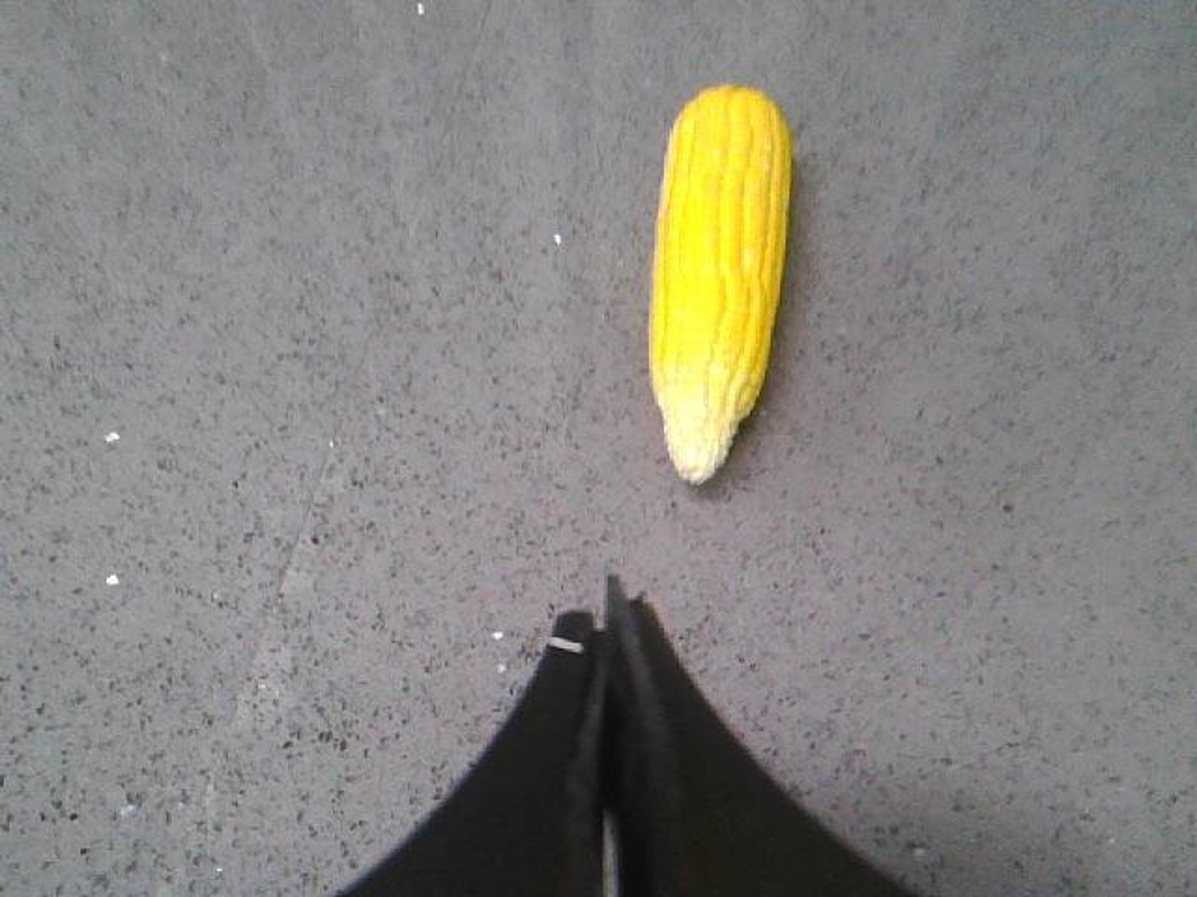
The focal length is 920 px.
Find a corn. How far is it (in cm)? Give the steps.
Location: (724, 187)
Edge pixels: (656, 279), (779, 290)
Size in the image = sqrt((779 - 656)**2 + (290 - 279)**2) = 123 px
Real size ~ 4.4 cm
Depth = focal length * real size / size in the image = 920 * 4.4 / 123 = 32.9 cm
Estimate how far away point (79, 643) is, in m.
0.288
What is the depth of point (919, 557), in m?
0.306
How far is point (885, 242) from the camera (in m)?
0.394
